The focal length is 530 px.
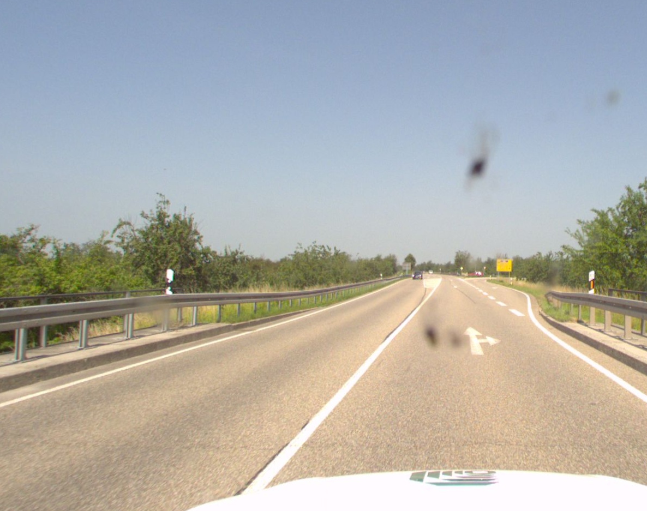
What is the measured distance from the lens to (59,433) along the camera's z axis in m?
5.66

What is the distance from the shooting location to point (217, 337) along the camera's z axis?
503 inches

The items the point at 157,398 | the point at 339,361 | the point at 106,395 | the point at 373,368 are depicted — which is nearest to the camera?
the point at 157,398

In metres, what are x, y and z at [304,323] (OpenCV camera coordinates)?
(-0.40, 1.99, 16.07)

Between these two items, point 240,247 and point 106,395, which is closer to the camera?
point 106,395

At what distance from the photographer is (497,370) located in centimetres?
753

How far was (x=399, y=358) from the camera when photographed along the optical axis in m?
8.92

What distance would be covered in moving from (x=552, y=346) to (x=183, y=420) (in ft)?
22.7

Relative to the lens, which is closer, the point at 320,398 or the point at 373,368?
the point at 320,398

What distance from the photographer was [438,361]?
8.41 meters

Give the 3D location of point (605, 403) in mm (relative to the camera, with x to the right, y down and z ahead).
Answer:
(3199, 1668, 5423)

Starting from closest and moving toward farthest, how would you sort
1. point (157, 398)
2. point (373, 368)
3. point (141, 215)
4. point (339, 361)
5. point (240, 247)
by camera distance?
point (157, 398), point (373, 368), point (339, 361), point (141, 215), point (240, 247)

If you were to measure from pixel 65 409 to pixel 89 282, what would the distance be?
18562 mm

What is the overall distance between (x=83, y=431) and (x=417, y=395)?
3.39 m

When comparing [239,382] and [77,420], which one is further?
[239,382]

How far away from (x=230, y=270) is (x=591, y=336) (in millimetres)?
32664

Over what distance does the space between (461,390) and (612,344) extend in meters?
3.92

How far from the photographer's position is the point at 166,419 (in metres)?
5.90

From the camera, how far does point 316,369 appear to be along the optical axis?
8.28 m

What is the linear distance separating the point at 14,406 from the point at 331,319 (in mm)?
10561

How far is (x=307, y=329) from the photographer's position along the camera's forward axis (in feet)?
46.7

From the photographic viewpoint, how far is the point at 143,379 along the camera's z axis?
8.19 m

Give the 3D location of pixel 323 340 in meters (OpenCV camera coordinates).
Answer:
(0.10, 1.81, 11.68)
